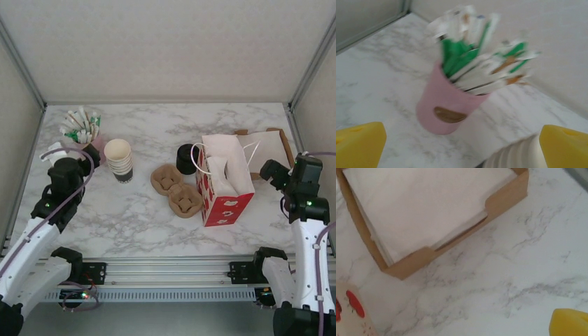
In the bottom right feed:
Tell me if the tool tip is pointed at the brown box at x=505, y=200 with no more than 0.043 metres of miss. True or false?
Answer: False
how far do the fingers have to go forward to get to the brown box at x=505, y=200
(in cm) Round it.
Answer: Looks like 20 centimetres.
